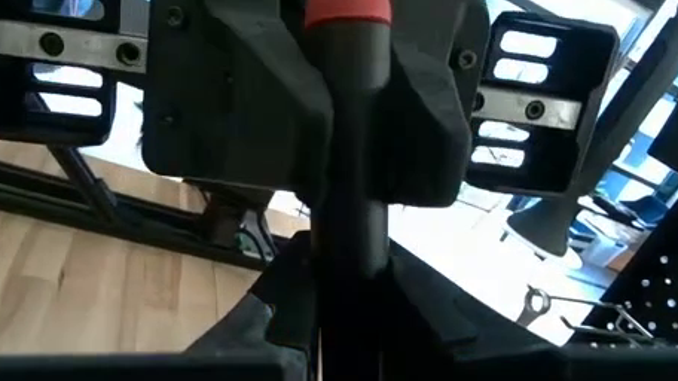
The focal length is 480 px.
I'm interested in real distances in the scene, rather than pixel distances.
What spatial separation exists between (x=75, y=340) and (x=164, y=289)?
0.12 meters

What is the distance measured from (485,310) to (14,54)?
0.430 feet

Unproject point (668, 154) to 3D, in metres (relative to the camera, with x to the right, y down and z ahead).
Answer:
(0.217, -0.025, 0.338)

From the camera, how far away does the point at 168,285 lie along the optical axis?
1.784 feet

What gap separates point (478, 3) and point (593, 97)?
5.5cm

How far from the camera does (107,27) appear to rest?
0.418ft

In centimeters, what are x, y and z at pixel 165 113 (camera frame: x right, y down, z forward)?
(-4.3, -1.9, 11.6)

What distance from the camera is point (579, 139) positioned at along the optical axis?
0.520 ft

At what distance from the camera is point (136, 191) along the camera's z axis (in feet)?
2.19

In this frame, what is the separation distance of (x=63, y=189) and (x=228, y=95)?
551 millimetres

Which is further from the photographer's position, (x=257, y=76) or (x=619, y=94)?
(x=619, y=94)

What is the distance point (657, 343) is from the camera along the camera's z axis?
0.42 meters

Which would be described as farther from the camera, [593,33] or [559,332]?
[559,332]

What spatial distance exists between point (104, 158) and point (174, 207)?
17.6 centimetres

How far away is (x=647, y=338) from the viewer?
0.42 m

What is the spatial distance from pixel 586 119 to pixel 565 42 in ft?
0.08

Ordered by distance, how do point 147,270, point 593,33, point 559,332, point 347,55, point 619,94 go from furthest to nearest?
point 619,94 → point 147,270 → point 559,332 → point 593,33 → point 347,55

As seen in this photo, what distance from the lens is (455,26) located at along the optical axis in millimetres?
123

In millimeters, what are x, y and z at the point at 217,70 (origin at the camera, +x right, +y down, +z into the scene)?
(-30, -29, 115)

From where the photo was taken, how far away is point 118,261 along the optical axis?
21.16 inches

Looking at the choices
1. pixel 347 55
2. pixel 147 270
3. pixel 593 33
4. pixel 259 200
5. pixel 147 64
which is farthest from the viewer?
pixel 259 200

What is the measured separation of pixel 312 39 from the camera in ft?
0.26

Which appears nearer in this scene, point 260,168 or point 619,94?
point 260,168
